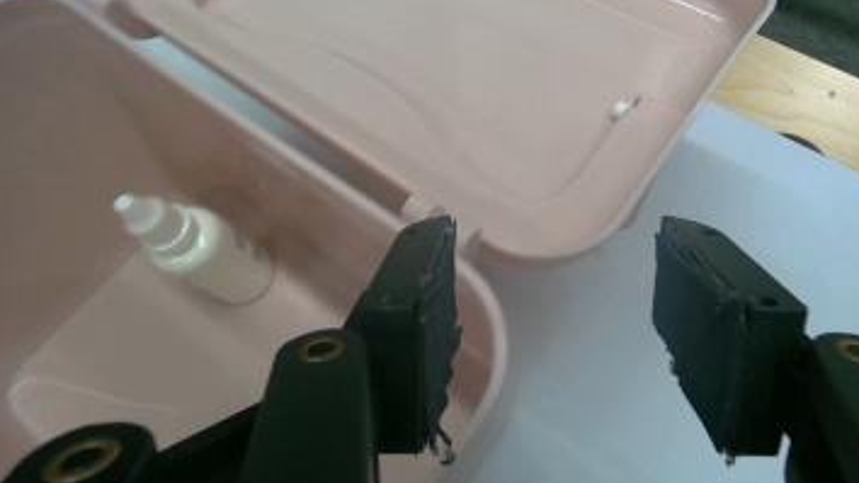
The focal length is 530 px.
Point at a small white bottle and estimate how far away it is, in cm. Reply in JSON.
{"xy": [195, 246], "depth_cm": 21.3}
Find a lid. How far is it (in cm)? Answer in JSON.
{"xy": [503, 64], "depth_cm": 20.0}
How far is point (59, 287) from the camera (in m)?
0.246
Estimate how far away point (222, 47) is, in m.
0.203
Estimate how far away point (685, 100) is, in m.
0.182
